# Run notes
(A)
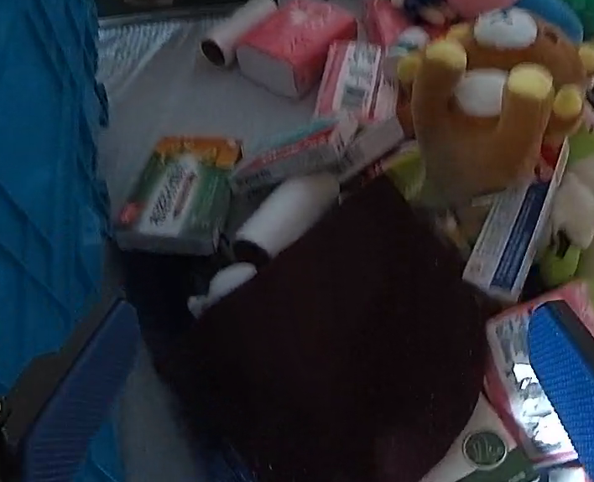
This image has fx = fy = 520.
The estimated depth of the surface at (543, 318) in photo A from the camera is 10 cm.
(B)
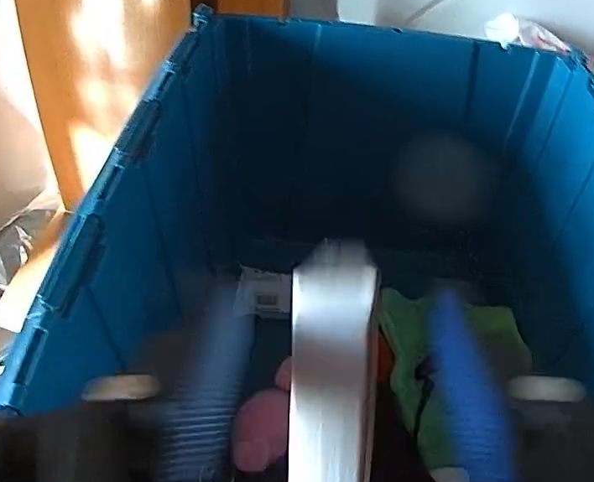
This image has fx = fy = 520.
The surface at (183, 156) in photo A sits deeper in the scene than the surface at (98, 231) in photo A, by 14 cm.
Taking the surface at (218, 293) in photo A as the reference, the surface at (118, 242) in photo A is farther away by 6 cm.
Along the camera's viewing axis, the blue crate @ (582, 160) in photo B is 42 cm out.
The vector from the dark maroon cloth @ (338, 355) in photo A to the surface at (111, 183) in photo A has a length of 30 cm.
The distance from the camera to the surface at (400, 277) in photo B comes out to 63 cm.
